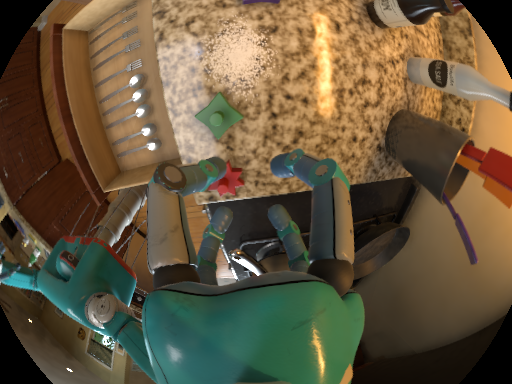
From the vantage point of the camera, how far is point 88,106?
27.0cm

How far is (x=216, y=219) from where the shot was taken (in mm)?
128

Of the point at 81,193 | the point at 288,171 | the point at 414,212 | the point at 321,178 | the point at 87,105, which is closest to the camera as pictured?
the point at 321,178

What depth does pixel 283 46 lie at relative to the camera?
170 millimetres

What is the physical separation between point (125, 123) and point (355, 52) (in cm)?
57.9

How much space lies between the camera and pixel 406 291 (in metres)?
0.374

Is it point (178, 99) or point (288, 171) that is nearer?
point (288, 171)

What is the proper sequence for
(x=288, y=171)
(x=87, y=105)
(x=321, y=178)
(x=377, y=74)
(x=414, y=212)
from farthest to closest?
(x=414, y=212), (x=87, y=105), (x=377, y=74), (x=288, y=171), (x=321, y=178)

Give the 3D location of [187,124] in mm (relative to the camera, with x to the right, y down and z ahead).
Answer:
(-104, -103, 228)

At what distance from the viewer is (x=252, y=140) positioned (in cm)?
25.3

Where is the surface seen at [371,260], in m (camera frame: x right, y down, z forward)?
(0.435, 0.258, 0.494)

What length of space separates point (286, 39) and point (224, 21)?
9.0cm

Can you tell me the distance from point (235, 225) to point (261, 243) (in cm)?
9.9

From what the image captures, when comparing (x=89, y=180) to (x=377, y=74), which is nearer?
(x=377, y=74)

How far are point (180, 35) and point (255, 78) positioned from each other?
0.434 ft

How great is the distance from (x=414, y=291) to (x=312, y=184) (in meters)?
0.705

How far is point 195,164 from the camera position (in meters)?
0.084

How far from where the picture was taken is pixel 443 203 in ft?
0.505

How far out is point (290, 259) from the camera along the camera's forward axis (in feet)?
0.381

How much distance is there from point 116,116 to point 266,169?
47.9 cm

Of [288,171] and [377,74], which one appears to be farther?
[377,74]

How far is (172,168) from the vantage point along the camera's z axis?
0.215 ft

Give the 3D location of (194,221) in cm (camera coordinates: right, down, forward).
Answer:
(-61.3, 29.4, 158.6)
